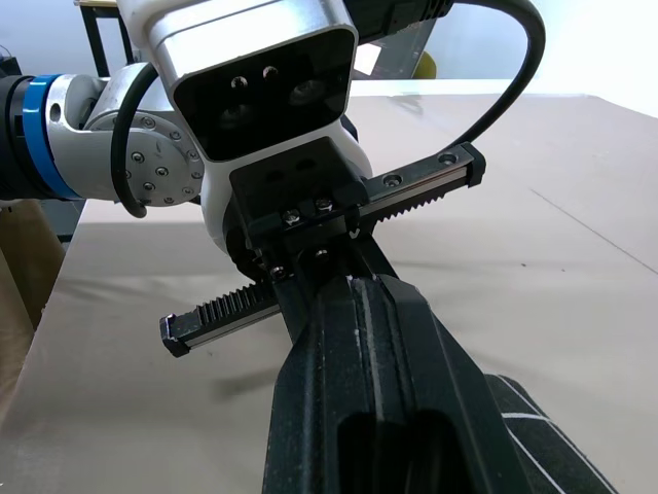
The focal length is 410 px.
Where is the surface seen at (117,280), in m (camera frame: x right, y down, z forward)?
(-0.127, 0.021, 0.251)

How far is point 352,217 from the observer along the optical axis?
0.398ft

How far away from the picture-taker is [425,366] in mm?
62

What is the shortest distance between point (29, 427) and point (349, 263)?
161mm

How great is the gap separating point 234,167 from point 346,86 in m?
0.04

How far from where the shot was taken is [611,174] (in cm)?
42.6

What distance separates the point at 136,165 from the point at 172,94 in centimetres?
11.5

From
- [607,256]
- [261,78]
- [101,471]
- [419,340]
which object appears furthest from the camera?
[607,256]

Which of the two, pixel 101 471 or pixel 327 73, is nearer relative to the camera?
pixel 327 73

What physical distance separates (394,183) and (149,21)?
0.08 meters

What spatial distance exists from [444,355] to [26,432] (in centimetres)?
19.1

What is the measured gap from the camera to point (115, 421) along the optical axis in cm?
17.7

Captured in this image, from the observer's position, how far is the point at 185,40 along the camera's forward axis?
8.7 cm

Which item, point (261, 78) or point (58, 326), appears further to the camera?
point (58, 326)

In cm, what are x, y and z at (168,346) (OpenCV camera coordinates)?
(-5.1, 3.3, 13.4)

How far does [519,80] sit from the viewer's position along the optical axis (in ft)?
0.47

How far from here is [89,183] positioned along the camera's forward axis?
7.49 inches

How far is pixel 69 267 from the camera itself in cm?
25.9

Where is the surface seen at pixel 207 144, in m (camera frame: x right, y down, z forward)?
(-0.031, -0.027, 0.108)

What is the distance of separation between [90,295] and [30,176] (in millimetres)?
80

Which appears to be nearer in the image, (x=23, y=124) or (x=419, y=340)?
(x=419, y=340)

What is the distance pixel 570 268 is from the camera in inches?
11.23

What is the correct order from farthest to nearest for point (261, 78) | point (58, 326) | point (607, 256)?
point (607, 256)
point (58, 326)
point (261, 78)
